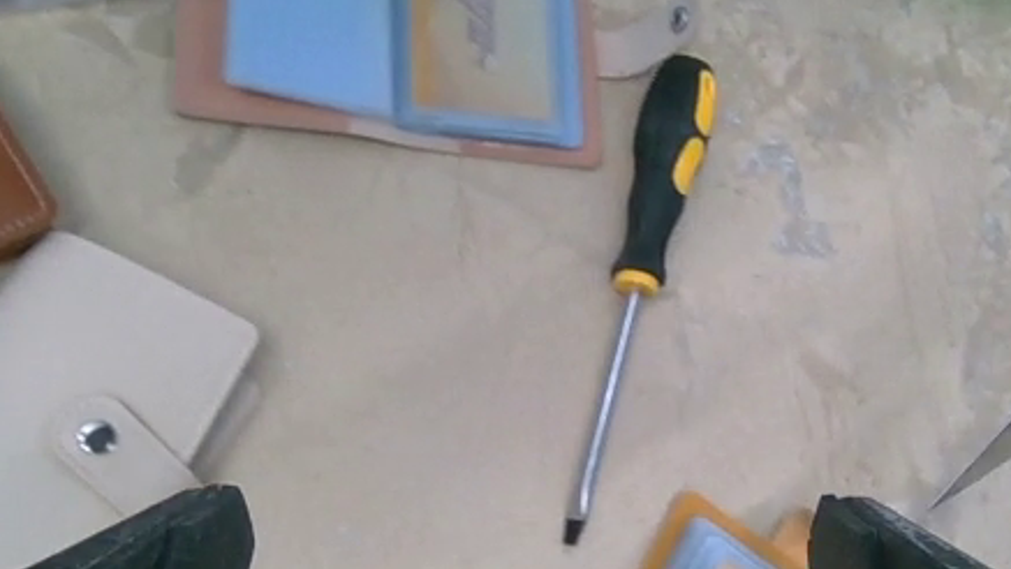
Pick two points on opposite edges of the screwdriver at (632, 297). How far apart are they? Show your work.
True span ≈ 19.6 cm
Opposite edges: (575, 544), (690, 55)
Apparent span = √((690 - 575)² + (544 - 55)²) = 502 px
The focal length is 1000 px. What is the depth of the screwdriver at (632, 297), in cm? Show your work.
Depth = focal length · true span / apparent span = 1000 · 19.6 / 502 = 39.0 cm
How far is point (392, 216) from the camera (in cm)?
35.9
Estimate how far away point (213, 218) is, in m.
0.334
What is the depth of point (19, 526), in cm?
26.7
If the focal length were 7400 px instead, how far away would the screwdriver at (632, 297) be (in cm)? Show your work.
Depth = focal length · true span / apparent span = 7400 · 19.6 / 502 = 288.9 cm
